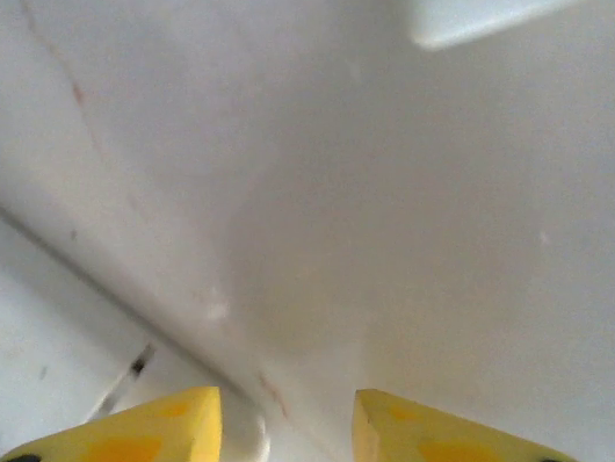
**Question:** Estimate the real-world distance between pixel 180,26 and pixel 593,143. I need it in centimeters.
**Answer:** About 6.9 cm apart.

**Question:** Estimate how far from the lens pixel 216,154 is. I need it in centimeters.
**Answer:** Pixel 216,154 sits about 8.5 cm away.

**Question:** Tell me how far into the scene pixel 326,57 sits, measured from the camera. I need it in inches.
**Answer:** 3.0 in, roughly.

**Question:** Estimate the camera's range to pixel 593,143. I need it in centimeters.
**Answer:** Roughly 7.3 cm from the viewpoint.

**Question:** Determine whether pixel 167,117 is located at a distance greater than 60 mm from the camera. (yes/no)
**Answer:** Yes

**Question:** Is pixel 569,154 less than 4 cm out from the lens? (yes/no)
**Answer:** No

